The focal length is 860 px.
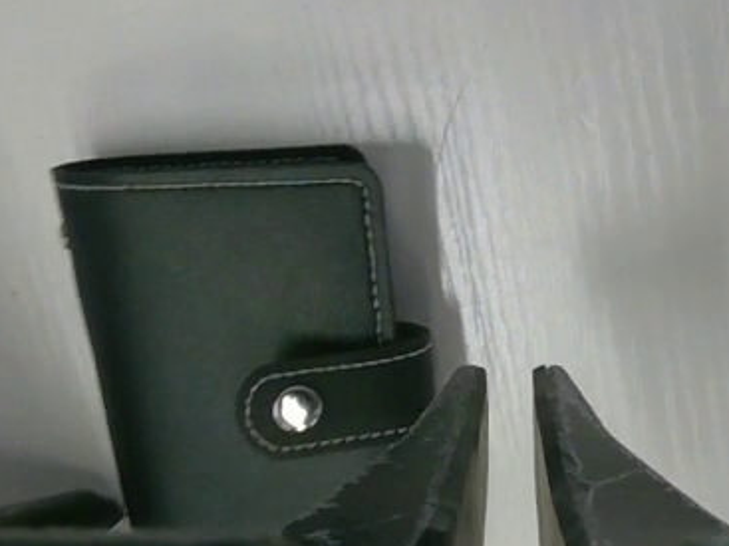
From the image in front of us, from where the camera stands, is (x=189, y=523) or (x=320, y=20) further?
(x=189, y=523)

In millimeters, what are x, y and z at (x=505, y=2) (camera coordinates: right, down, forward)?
(29, -55, 172)

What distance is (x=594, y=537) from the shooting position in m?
0.074

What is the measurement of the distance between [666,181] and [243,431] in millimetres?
105

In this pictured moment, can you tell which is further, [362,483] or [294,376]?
[294,376]

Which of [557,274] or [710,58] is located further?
[557,274]

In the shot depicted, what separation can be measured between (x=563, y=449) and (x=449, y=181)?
0.097 meters

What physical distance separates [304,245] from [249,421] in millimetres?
40

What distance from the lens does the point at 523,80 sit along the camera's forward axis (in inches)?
6.89

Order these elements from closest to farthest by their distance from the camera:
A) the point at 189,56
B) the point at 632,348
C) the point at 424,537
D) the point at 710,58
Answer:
the point at 424,537, the point at 710,58, the point at 632,348, the point at 189,56

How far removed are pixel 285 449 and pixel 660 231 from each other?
9.3 centimetres

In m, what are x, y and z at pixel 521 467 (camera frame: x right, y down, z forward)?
(0.037, 0.046, 0.199)

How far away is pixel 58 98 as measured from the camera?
21.8cm

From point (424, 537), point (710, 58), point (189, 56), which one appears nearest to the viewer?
point (424, 537)

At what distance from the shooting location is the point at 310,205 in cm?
18.2

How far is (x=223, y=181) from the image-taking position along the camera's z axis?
0.615 feet

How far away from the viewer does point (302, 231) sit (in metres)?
0.183

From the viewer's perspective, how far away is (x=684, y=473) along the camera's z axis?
0.184m

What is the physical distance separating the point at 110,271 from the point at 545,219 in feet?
0.322

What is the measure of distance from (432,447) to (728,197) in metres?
0.097

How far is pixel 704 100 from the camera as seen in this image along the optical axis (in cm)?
16.2

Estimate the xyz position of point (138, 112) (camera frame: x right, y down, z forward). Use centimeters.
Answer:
(-5.1, -3.7, 21.0)

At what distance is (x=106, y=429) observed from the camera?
241mm
